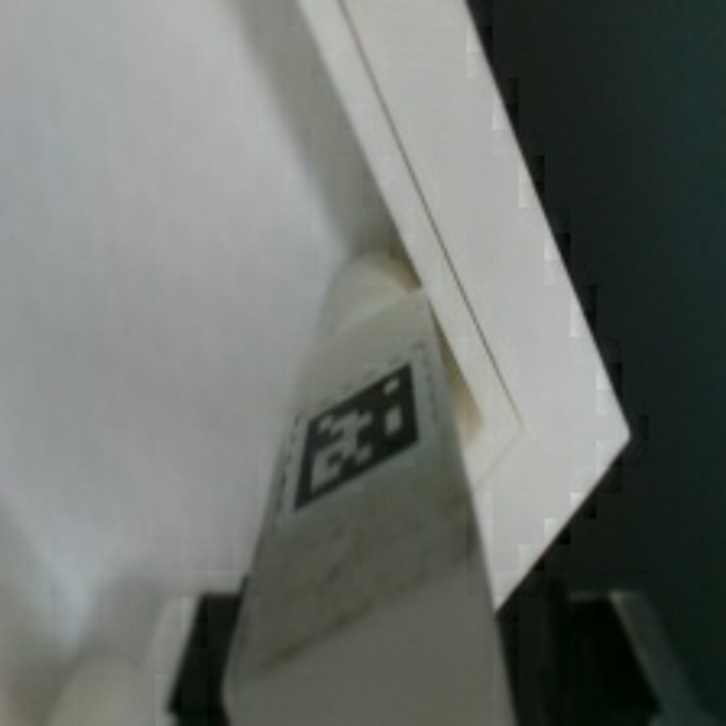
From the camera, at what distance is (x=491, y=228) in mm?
120

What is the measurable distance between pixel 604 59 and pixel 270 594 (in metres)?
0.124

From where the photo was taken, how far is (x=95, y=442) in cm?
15.4

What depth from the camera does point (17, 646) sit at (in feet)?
0.545

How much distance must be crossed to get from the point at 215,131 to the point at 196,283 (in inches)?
0.99

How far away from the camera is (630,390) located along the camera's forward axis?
6.33 inches

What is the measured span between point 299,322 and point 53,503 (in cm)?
8.3

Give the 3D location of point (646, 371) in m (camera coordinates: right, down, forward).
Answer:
(0.086, 0.002, 0.160)

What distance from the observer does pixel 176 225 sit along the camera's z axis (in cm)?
14.3

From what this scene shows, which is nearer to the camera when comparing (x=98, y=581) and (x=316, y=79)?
(x=316, y=79)

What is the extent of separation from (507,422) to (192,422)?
0.091 m

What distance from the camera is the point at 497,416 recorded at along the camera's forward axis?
0.424 ft

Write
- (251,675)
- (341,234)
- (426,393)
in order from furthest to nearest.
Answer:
(341,234) → (426,393) → (251,675)

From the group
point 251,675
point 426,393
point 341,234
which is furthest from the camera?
point 341,234

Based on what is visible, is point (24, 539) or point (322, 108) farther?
point (24, 539)

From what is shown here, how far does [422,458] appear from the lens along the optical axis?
7.3 cm

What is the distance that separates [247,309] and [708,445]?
14.8 cm

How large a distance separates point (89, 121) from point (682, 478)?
18.9 cm

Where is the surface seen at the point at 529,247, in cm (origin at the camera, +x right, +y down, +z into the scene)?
(3.8, -1.5, 12.1)

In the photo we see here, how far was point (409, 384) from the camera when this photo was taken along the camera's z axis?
0.296 ft

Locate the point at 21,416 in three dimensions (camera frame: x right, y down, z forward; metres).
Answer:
(-0.102, 0.010, 0.151)

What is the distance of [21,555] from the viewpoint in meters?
0.160
